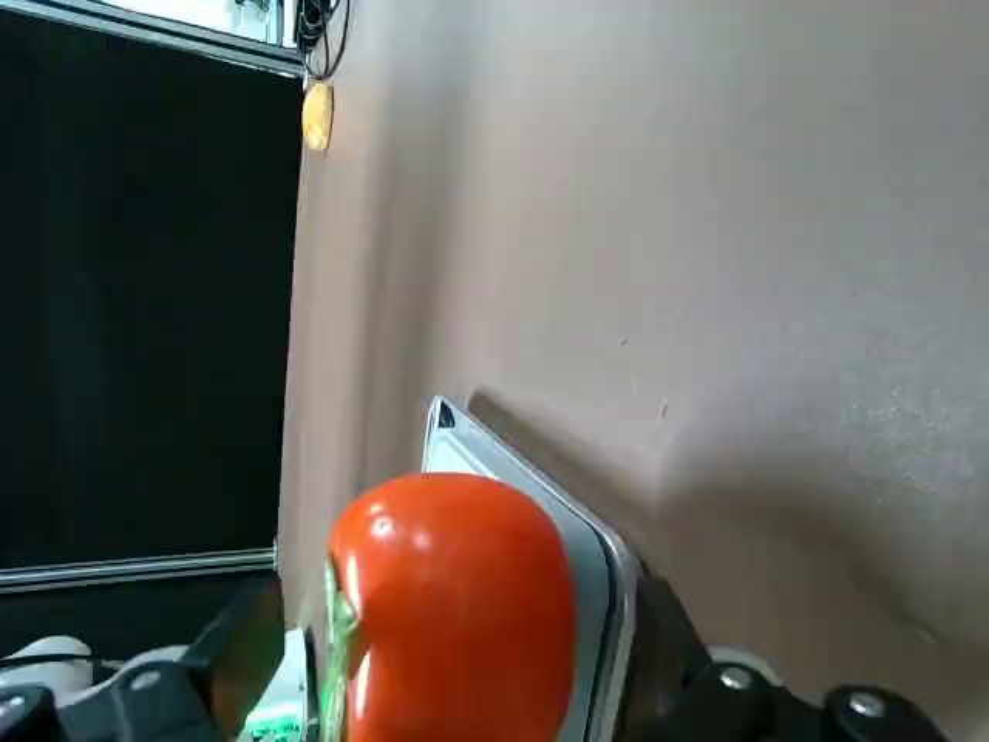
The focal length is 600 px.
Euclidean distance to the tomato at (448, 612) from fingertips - 15mm
